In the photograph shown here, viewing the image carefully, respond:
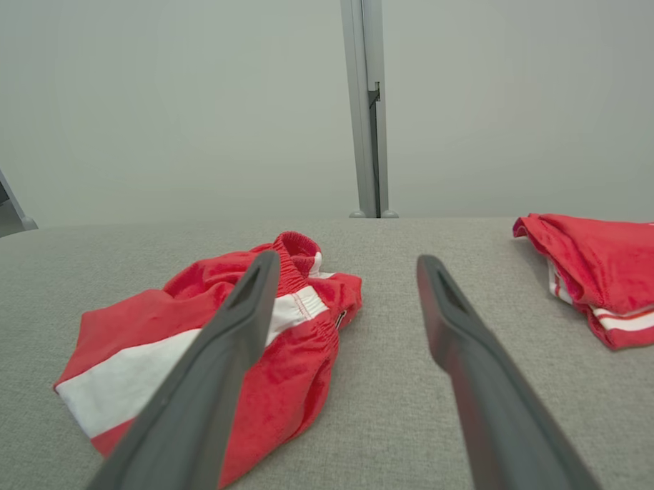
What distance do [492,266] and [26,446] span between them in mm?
374

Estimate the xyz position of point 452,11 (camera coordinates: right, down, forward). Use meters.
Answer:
(0.204, -0.381, 0.548)

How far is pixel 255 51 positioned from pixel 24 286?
1.719 ft

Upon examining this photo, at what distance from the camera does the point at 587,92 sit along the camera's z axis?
0.552 m

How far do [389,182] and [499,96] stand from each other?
0.253 m

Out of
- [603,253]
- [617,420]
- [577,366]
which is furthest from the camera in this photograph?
[603,253]

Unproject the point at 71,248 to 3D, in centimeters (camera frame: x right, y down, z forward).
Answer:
(-34.3, 0.5, 48.8)

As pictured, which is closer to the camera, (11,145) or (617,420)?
(617,420)

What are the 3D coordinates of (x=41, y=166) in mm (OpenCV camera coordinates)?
(-740, -204, 938)

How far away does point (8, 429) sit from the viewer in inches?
9.24

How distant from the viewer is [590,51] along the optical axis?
0.522 m

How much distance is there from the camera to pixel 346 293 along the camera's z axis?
24.8 centimetres

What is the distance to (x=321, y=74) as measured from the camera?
0.651 metres

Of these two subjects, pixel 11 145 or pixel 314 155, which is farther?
pixel 11 145

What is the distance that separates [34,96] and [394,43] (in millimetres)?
831

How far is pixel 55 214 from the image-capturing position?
40.20 inches

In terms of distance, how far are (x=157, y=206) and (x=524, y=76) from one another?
0.854 m

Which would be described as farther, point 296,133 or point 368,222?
point 296,133

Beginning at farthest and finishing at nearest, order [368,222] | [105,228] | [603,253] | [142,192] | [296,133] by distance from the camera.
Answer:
[142,192] > [296,133] > [105,228] > [368,222] > [603,253]

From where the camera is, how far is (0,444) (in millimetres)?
227

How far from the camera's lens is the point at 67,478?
20.2 cm

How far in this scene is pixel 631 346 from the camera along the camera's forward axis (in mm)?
217

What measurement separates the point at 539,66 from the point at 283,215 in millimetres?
576
